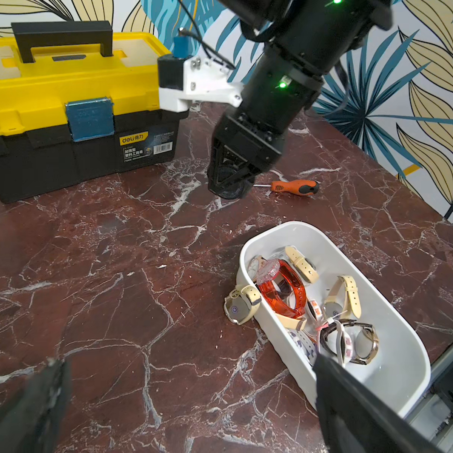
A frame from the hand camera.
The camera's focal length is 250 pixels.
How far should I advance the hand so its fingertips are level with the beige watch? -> around 205 mm
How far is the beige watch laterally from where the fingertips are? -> 67 mm right
